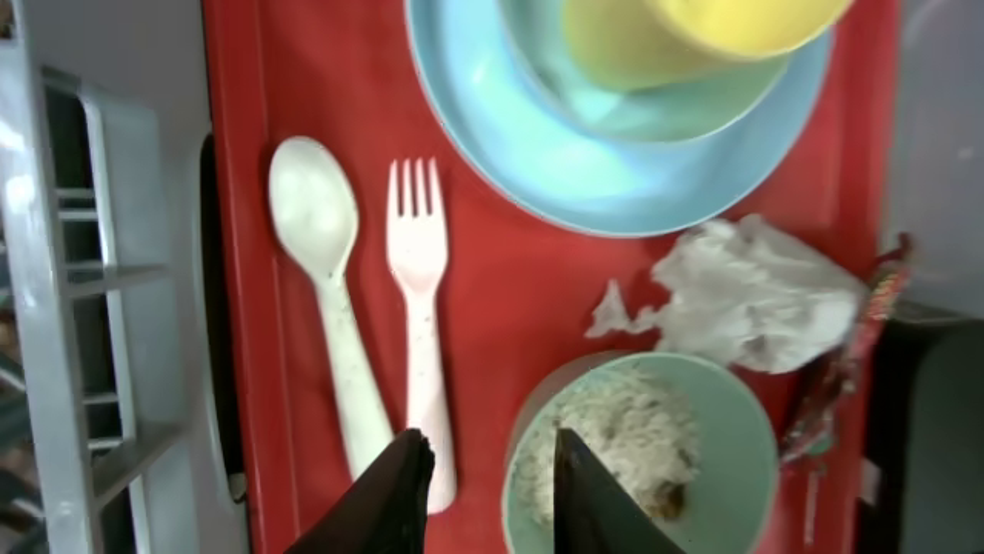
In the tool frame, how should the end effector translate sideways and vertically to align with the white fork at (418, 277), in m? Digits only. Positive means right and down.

(-0.032, 0.023)

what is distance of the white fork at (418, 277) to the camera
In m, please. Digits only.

0.217

